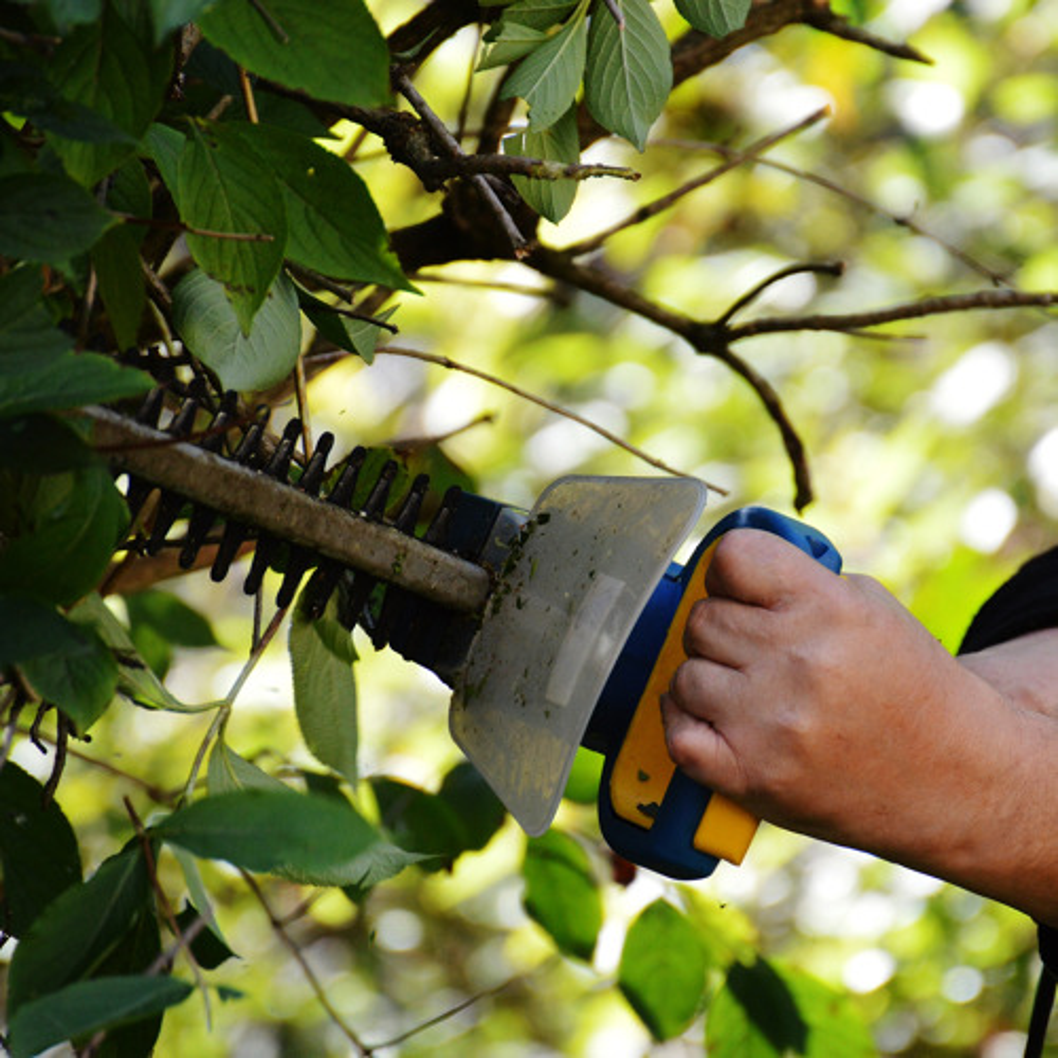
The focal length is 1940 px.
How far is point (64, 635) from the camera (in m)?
0.864
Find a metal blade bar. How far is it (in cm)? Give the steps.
Position in the image: (288, 513)
Edge pixels: (81, 411), (483, 597)
Size in the image = √((483 − 81)² + (597 − 411)²) = 443 px
Physical size ≈ 25.4 cm
Distance from the camera = focal length × physical size / size in the image = 1940 × 25.4 / 443 = 111.2 cm
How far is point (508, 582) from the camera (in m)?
1.202
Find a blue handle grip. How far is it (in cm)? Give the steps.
Position in the image: (627, 699)
Edge pixels: (627, 855), (741, 508)
Size in the image = √((741 − 627)² + (855 − 508)²) = 365 px
Physical size ≈ 22.5 cm
Distance from the camera = focal length × physical size / size in the image = 1940 × 22.5 / 365 = 119.6 cm
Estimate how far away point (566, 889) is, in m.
1.556
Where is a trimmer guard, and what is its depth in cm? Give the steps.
Position in the image: (563, 629)
Edge pixels: (491, 786), (631, 481)
Size in the image = √((631 − 491)² + (786 − 481)²) = 336 px
Physical size ≈ 20.2 cm
Distance from the camera = focal length × physical size / size in the image = 1940 × 20.2 / 336 = 116.6 cm
